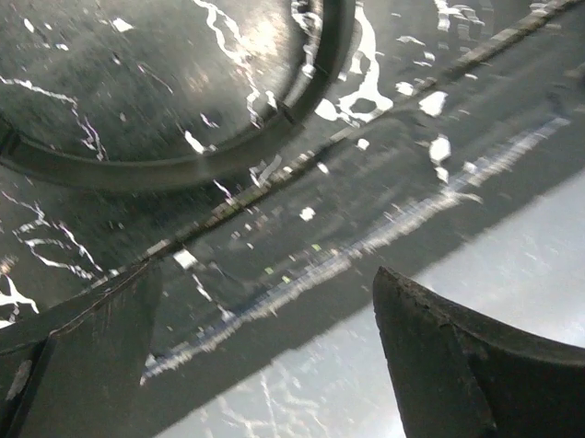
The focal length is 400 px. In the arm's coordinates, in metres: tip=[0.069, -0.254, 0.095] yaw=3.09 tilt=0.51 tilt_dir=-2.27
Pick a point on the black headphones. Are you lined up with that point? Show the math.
Black headphones: at (20, 152)
Spot straight below the gripper: (220, 195)
Offset right in the image ≈ -0.087 m
Offset up in the image ≈ 0.034 m
Image right, in the arm's axes = (cos(yaw), sin(yaw)) = (cos(3.09), sin(3.09)) = (-0.999, 0.052)
Image up, in the arm's axes = (-sin(yaw), cos(yaw)) = (-0.052, -0.999)
Move = offset right * image right + offset up * image up = -0.087 * (-0.999, 0.052) + 0.034 * (-0.052, -0.999) = (0.085, -0.038) m
Goal = tip + move = (0.069, -0.254) + (0.085, -0.038) = (0.154, -0.292) m
Length of the move = sqrt(0.085^2 + (-0.038)^2) = 0.093 m
Lined up (within 0.02 m)? 0.093 >= 0.02, so no
